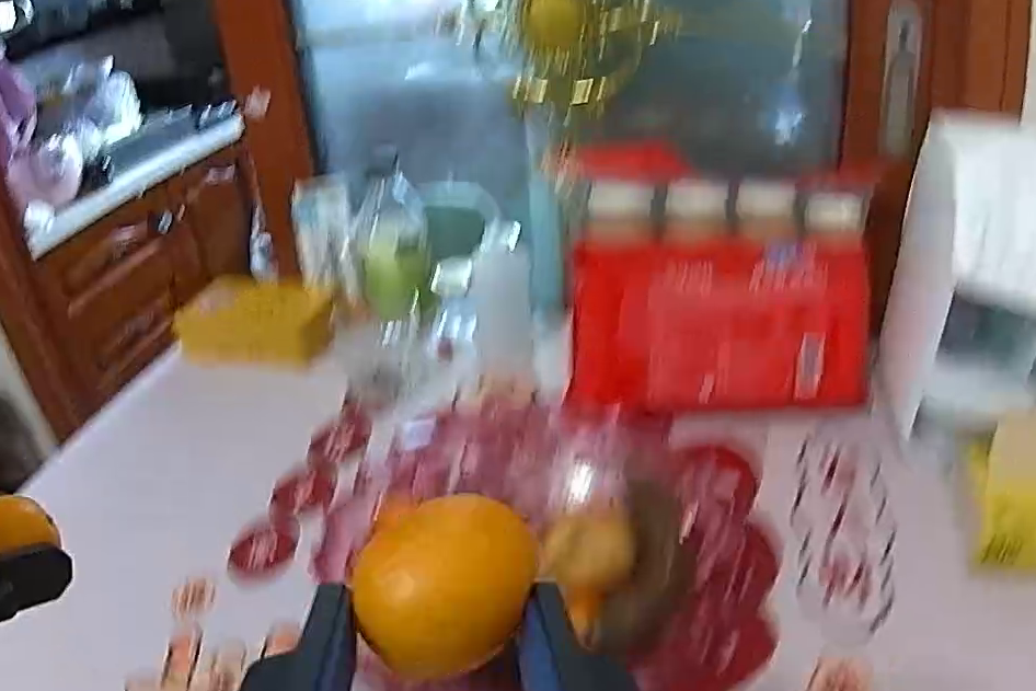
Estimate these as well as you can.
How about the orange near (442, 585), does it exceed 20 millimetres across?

yes

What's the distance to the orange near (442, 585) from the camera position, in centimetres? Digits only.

11.2

